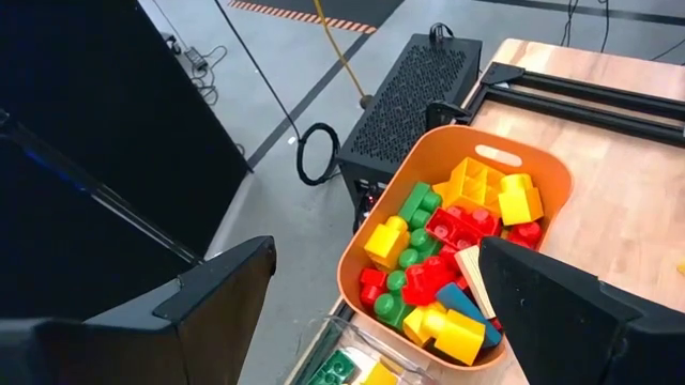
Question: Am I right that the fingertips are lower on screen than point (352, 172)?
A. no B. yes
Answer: B. yes

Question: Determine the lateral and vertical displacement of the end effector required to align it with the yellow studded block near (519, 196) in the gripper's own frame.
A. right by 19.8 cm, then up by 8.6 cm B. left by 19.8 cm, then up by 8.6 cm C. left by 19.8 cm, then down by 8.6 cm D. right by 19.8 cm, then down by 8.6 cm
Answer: D. right by 19.8 cm, then down by 8.6 cm

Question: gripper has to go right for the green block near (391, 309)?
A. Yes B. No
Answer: A. Yes

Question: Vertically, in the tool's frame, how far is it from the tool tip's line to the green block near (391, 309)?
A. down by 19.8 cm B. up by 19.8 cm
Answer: A. down by 19.8 cm

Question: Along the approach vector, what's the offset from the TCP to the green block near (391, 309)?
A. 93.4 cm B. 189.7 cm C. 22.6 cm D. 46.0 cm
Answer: C. 22.6 cm

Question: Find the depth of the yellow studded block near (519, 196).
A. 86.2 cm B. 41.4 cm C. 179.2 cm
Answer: B. 41.4 cm

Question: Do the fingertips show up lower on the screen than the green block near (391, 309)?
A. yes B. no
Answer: B. no

